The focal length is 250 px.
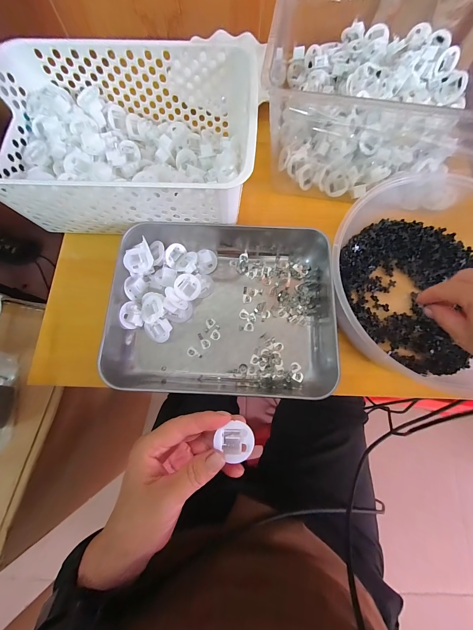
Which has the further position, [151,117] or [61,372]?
[151,117]

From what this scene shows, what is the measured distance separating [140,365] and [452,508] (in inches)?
37.24

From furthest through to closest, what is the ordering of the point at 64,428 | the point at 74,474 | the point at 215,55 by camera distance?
the point at 74,474 → the point at 64,428 → the point at 215,55

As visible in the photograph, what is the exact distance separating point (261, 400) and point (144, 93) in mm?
741

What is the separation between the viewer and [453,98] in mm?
356

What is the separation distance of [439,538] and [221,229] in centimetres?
99.9

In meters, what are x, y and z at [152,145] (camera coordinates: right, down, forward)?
(-0.125, -0.250, 0.370)

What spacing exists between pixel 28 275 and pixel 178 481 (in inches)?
40.03

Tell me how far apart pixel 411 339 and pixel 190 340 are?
272 mm

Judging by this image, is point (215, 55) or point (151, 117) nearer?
point (215, 55)

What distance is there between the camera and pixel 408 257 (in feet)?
1.089

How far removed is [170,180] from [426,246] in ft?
1.128

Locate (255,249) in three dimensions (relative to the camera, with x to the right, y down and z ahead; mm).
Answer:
(27, -92, 354)

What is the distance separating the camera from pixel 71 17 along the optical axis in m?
0.563

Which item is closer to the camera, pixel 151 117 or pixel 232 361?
pixel 232 361

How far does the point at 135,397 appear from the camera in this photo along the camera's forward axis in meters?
0.694

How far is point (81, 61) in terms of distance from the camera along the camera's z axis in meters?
0.310

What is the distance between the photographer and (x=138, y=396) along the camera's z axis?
707mm

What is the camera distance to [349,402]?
428 millimetres

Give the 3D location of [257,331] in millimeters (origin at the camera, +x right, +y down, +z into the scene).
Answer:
(26, 21, 316)

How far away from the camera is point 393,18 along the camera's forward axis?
1.572ft

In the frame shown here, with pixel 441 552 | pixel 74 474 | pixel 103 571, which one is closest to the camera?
pixel 103 571

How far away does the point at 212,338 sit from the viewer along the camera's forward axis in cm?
31.3
